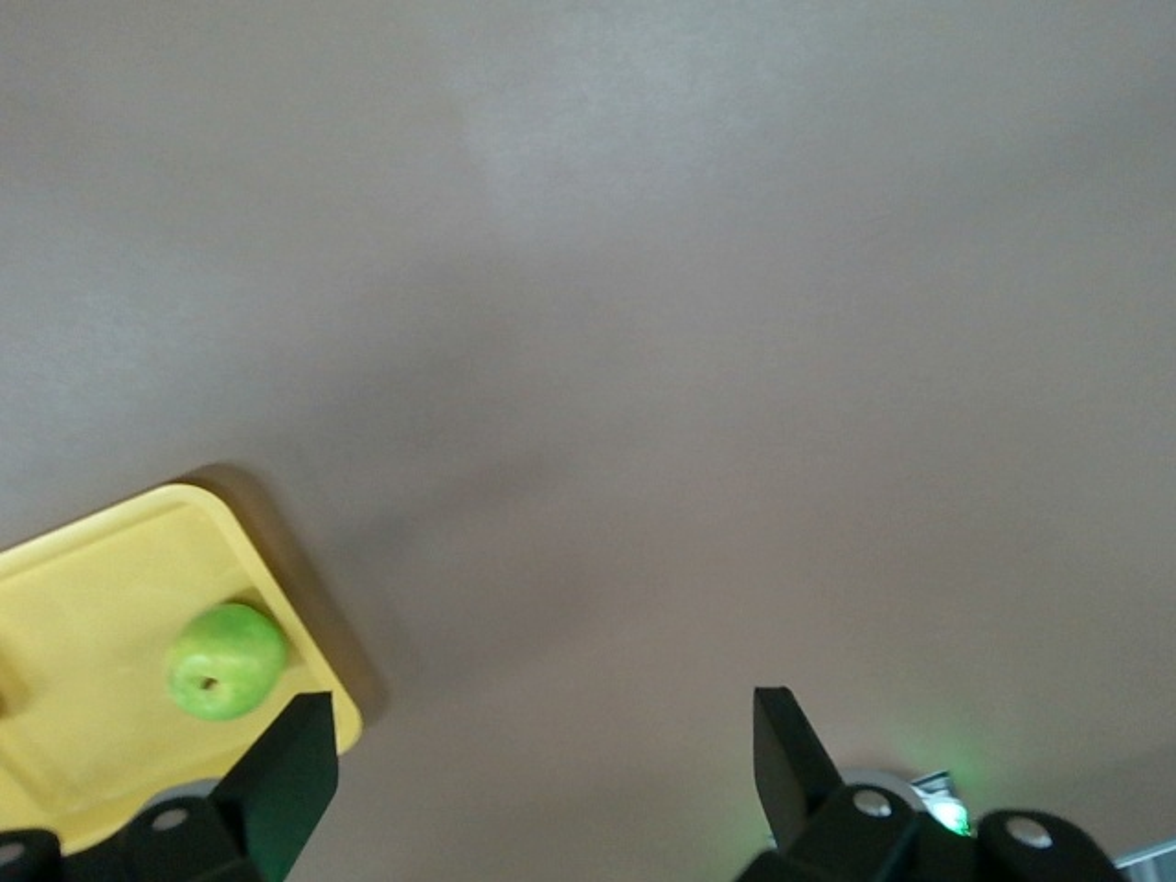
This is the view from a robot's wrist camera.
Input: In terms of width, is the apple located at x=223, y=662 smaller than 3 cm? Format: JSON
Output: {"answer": false}
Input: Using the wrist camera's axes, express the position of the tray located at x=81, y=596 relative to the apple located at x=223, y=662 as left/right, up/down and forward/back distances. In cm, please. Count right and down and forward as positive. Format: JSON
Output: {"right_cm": -13.5, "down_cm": -3.7, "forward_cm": 4.5}
